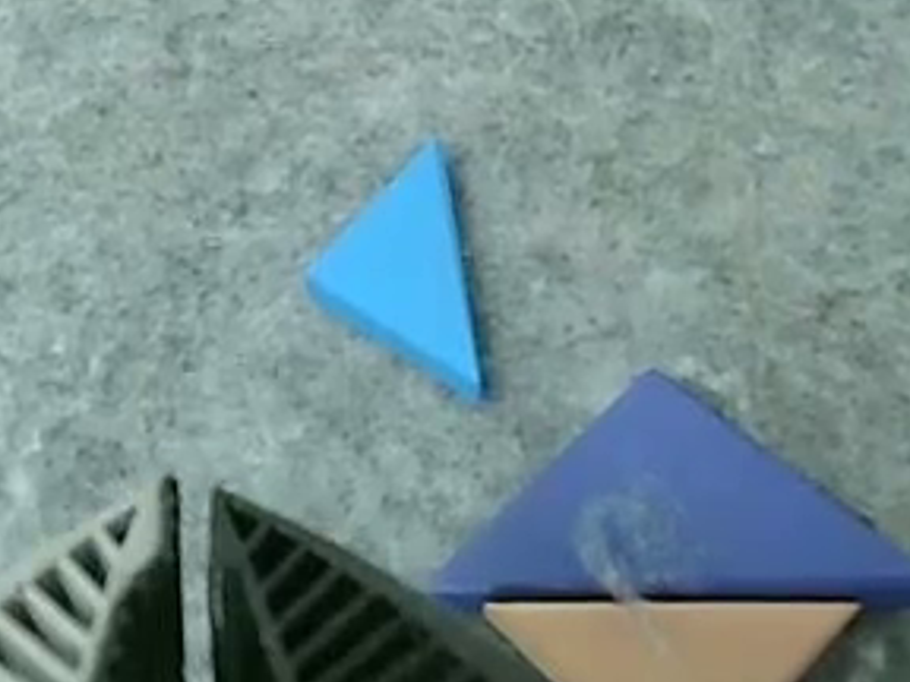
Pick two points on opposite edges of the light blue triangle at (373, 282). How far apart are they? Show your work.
Physical size ≈ 2.5 cm
Opposite edges: (313, 293), (468, 267)
Size in the image = √((468 − 313)² + (293 − 267)²) = 157 px
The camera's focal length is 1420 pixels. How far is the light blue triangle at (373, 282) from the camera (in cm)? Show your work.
Distance from the camera = focal length × physical size / size in the image = 1420 × 2.5 / 157 = 22.6 cm
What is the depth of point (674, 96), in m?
0.241
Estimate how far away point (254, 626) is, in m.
0.112
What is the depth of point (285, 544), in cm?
12.4
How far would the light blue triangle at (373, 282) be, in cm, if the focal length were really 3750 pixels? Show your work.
Distance from the camera = focal length × physical size / size in the image = 3750 × 2.5 / 157 = 59.7 cm
